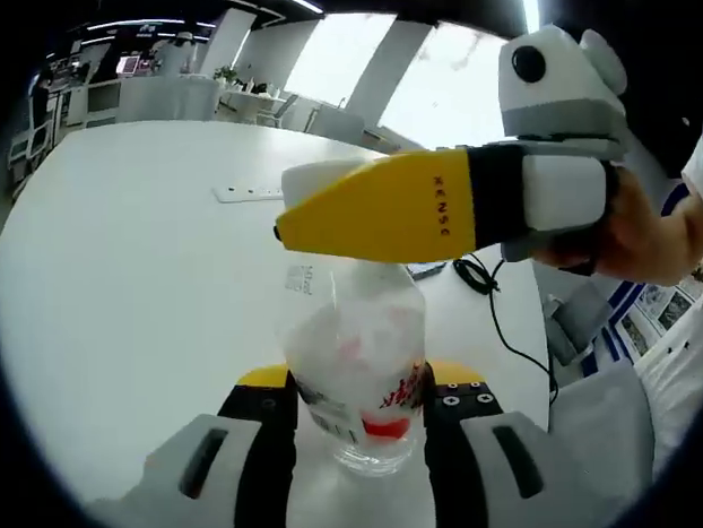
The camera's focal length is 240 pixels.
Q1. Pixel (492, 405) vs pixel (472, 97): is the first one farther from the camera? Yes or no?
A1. No

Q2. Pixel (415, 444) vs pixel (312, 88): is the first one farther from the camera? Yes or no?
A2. No

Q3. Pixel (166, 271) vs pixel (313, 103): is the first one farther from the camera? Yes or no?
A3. No

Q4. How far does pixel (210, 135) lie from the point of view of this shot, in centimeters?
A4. 51.4 cm

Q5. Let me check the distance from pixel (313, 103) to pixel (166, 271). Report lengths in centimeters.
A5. 384.6 cm

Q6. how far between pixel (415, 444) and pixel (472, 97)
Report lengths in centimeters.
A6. 285.7 cm

